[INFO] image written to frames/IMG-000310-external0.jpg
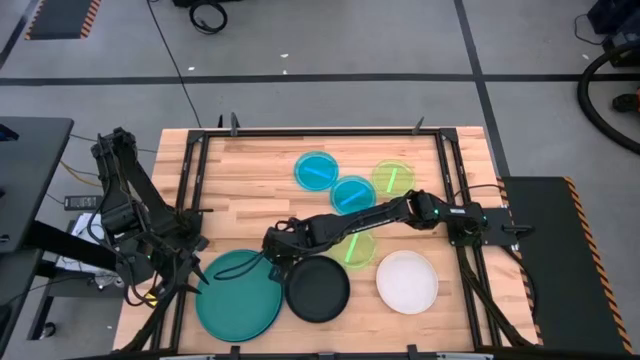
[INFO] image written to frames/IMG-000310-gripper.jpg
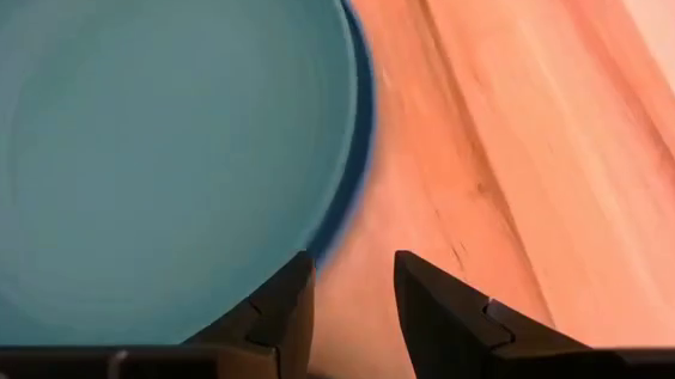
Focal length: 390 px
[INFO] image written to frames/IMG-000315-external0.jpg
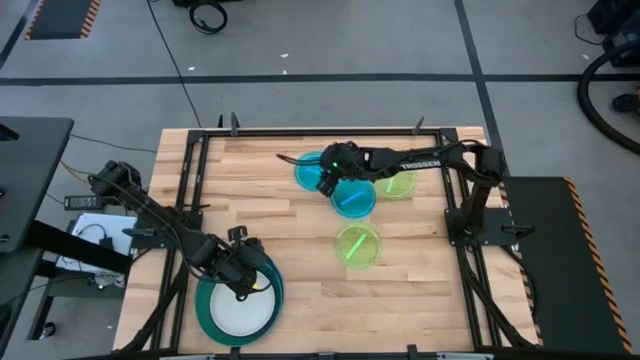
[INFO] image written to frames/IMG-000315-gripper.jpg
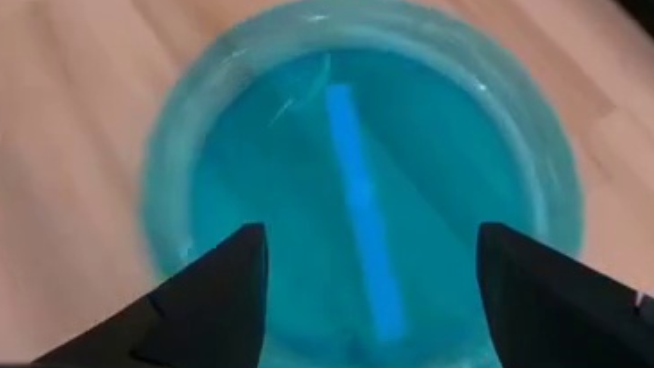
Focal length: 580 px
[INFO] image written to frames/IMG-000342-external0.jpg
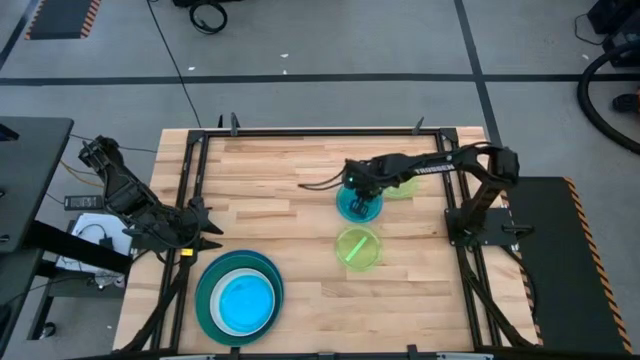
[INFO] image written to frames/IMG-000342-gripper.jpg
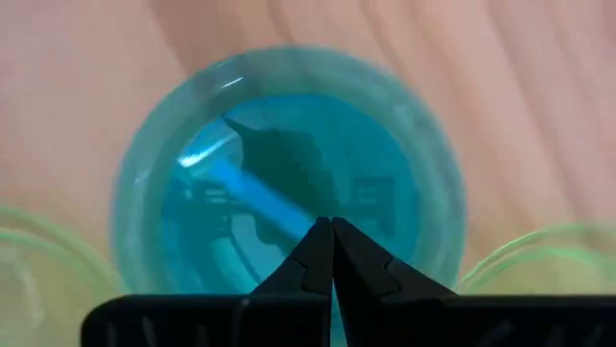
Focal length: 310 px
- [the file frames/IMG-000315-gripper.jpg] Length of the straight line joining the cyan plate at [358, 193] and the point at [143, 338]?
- 16.1 cm
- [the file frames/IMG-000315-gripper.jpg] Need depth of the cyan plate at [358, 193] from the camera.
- 22.1 cm
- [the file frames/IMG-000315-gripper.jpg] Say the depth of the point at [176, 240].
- 21.0 cm
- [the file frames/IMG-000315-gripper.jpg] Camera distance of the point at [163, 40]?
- 23.5 cm
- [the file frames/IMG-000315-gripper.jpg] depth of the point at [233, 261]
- 8.6 cm
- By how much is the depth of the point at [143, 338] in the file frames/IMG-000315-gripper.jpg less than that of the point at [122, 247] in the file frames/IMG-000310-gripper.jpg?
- 14.0 cm
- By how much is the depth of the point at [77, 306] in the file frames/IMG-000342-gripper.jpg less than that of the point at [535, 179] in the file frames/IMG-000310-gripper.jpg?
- 4.2 cm
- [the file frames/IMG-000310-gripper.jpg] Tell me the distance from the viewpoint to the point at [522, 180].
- 19.2 cm
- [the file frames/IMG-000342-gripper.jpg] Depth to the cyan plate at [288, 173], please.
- 15.2 cm
